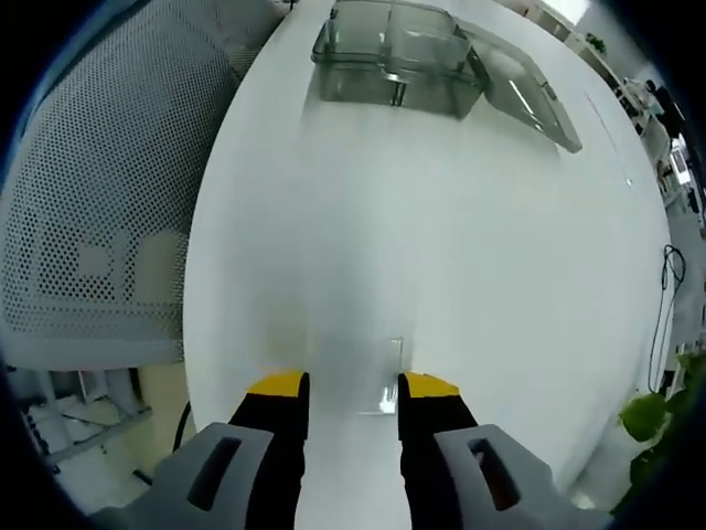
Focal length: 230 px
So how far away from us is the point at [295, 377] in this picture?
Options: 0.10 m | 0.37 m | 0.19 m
0.10 m
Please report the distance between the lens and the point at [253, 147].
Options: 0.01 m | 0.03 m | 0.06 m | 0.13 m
0.13 m
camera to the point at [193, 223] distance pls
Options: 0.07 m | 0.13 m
0.13 m
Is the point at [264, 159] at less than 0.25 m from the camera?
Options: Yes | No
Yes
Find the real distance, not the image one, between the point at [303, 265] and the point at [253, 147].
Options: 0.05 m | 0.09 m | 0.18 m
0.09 m
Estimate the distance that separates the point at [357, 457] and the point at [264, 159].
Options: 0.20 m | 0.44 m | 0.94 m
0.20 m
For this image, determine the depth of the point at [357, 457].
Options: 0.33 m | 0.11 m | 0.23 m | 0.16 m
0.11 m
